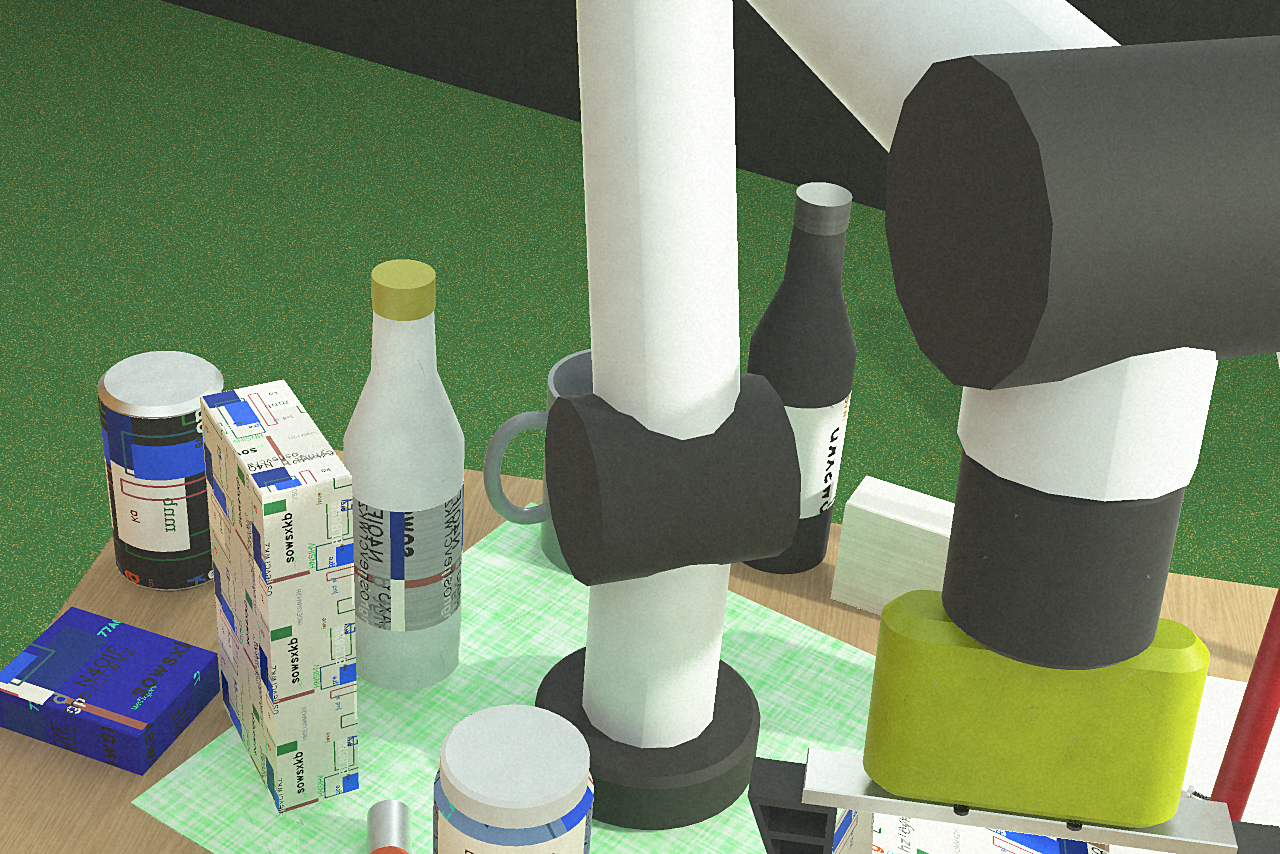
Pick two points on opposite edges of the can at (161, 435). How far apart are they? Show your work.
Actual size ≈ 13.3 cm
Endpoints: (161, 351), (161, 590)
Size in the image = 590 - 351 = 239 px
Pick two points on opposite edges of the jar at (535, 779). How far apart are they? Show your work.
Actual size ≈ 6.3 cm
Endpoints: (435, 779), (591, 779)
Size in the image = 591 - 435 = 156 px
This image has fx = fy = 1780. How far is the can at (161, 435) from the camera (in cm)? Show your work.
Distance = focal length · actual size / size in the image = 1780 · 13.3 / 239 = 99.1 cm
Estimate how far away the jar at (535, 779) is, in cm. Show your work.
Distance = focal length · actual size / size in the image = 1780 · 6.3 / 156 = 71.9 cm
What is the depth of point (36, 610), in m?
2.366
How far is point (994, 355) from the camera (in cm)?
45.1
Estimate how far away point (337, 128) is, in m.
3.765
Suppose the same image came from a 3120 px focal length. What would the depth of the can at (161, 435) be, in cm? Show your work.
Distance = focal length · actual size / size in the image = 3120 · 13.3 / 239 = 173.6 cm
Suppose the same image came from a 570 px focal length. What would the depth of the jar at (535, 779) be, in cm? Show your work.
Distance = focal length · actual size / size in the image = 570 · 6.3 / 156 = 23.0 cm
